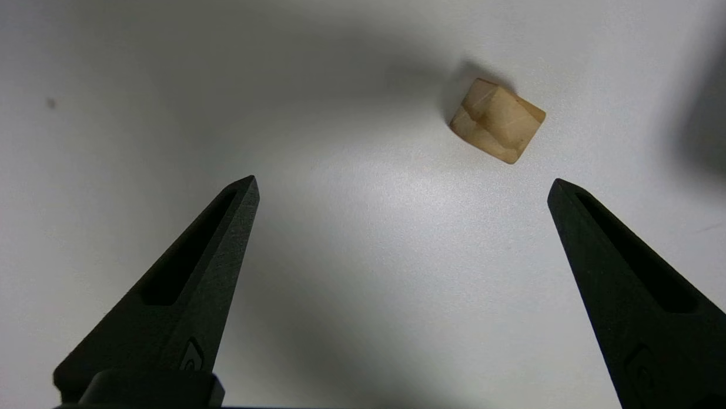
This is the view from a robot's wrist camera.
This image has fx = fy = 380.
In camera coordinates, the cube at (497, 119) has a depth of 15.7 centimeters.
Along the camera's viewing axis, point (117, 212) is 18.4 centimeters out.
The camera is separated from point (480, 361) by 25.1 centimeters.
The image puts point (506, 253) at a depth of 21.7 centimeters.
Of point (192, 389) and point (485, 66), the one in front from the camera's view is point (192, 389).
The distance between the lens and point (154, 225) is 18.8 centimeters.
